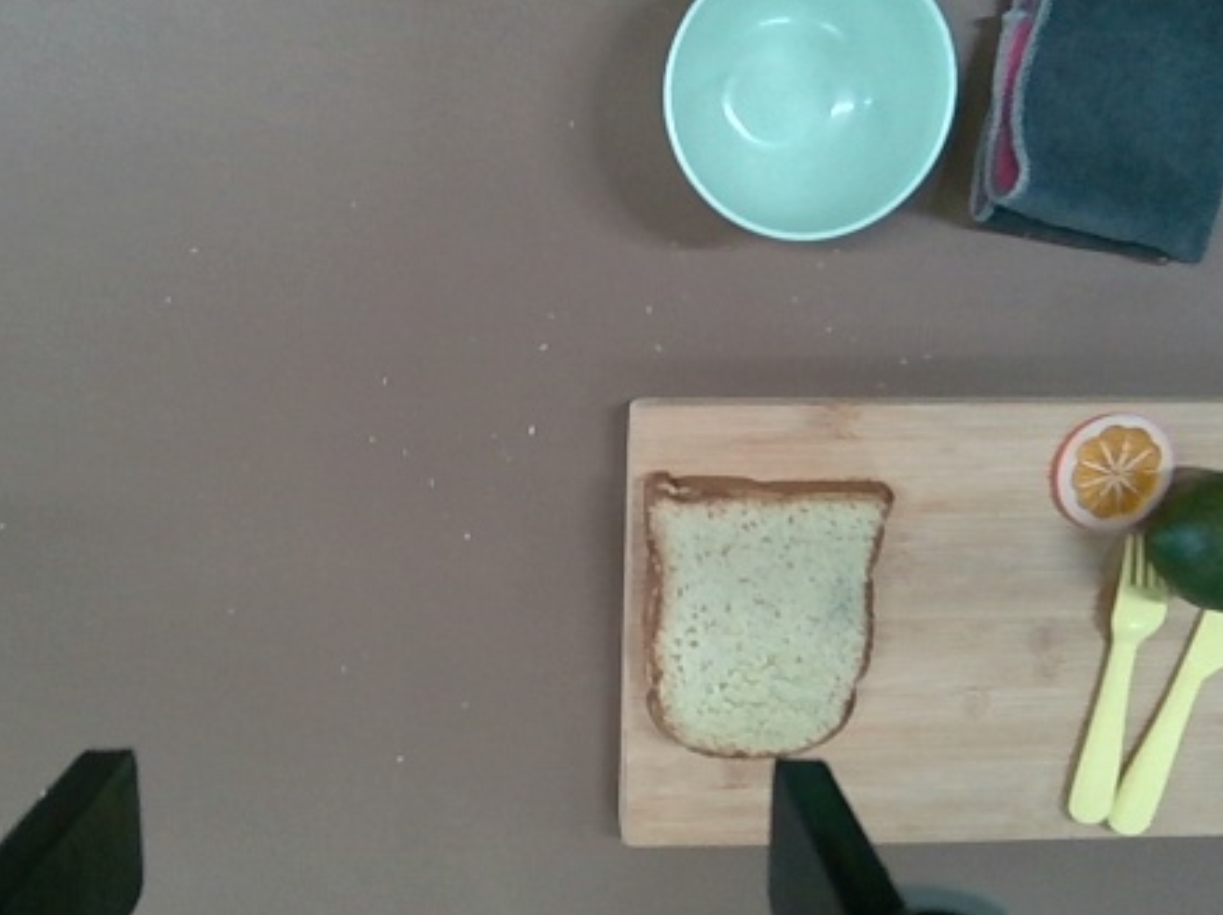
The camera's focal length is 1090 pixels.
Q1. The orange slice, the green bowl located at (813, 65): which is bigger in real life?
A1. The green bowl

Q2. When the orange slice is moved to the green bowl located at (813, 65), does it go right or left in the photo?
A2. Left

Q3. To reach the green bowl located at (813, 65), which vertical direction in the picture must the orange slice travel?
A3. Up

